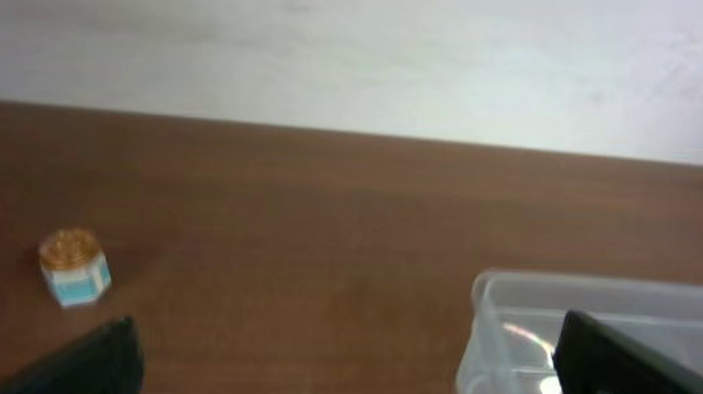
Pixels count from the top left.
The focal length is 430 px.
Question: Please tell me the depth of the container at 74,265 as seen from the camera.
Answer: 0.321 m

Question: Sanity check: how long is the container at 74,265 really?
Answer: 0.063 m

